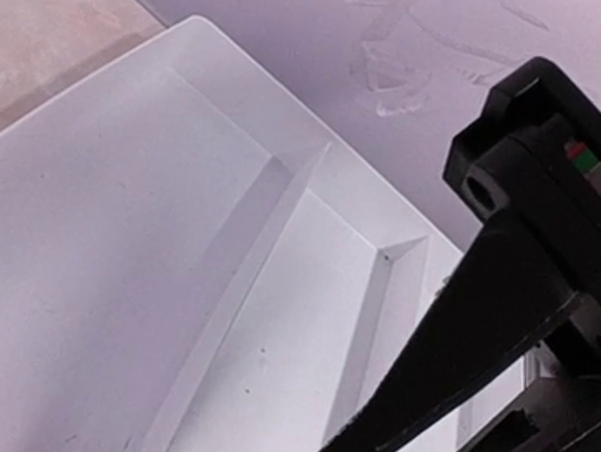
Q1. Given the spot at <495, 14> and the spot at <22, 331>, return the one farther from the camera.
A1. The spot at <495, 14>

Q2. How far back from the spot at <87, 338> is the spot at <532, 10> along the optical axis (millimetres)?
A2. About 161 millimetres

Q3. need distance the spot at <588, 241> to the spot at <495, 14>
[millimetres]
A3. About 321 millimetres

